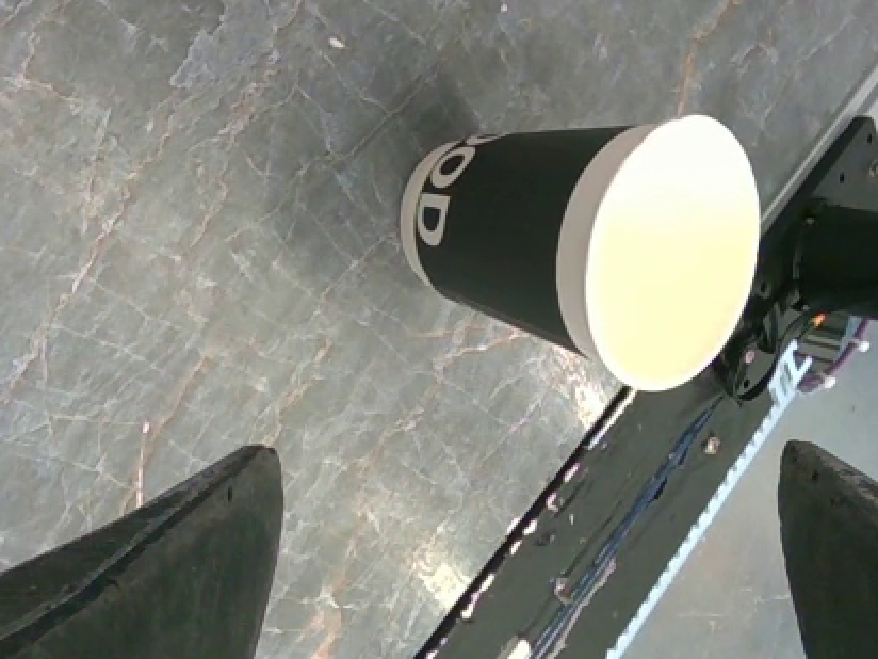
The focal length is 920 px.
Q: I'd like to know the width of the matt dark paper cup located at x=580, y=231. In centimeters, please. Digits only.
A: 7.4
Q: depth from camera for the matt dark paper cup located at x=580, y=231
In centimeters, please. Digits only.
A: 26.6
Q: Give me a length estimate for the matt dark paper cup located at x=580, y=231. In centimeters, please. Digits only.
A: 12.3
